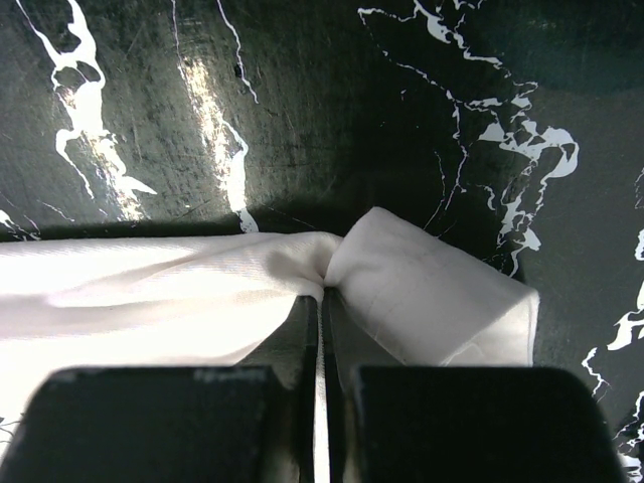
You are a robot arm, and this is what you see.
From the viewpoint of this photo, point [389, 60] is 4 inches away.
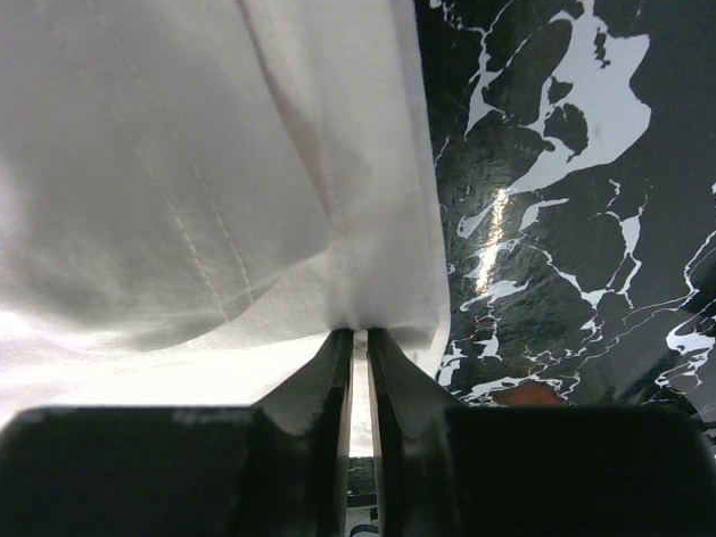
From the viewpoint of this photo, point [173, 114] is 3 inches away.
